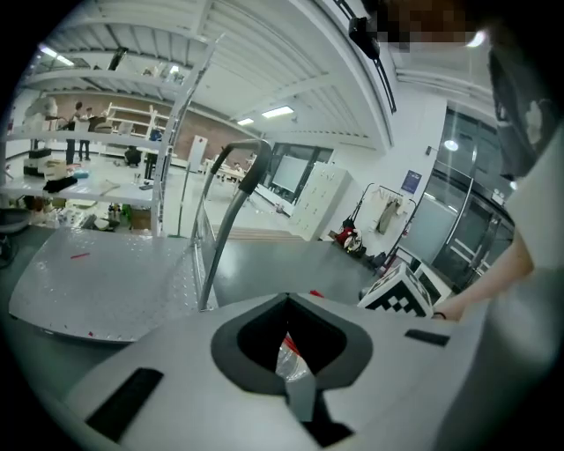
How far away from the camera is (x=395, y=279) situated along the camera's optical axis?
116 mm

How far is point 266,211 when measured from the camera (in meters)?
3.886

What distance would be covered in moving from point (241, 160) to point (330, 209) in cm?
382.2

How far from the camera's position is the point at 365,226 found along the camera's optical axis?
2.511 metres

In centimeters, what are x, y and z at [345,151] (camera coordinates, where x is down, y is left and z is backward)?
(-197.6, -158.1, -303.2)

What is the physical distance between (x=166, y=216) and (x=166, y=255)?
62.29 inches

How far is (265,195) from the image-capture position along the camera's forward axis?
523.7 cm

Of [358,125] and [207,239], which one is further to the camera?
[358,125]

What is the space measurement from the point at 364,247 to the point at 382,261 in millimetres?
425

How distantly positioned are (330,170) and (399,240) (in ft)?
6.798

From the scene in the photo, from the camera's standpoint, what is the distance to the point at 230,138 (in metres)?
4.657

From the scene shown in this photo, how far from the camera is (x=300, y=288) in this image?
1.139 metres

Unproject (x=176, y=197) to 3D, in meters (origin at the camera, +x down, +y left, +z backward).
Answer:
(-0.618, 2.222, -2.289)

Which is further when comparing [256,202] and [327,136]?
[256,202]

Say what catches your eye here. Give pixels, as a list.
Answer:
- jug (288, 356)

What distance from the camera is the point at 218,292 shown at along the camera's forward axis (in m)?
0.769

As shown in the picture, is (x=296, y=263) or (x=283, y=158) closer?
(x=296, y=263)

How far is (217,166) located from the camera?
0.626 meters
